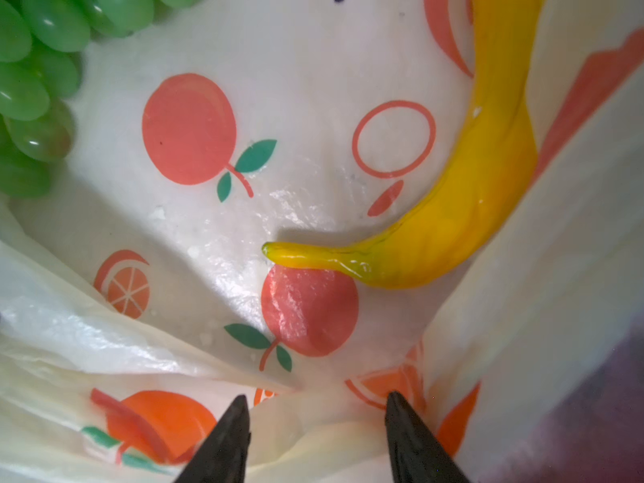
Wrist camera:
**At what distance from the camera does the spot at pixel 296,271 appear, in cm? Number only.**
11.0

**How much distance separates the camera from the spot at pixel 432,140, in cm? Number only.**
9.8

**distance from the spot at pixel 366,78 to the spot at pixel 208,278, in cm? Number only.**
9.6

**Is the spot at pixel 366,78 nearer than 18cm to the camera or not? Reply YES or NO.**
YES

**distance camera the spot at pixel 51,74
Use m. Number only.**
0.101

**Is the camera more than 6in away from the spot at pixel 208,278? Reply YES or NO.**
NO

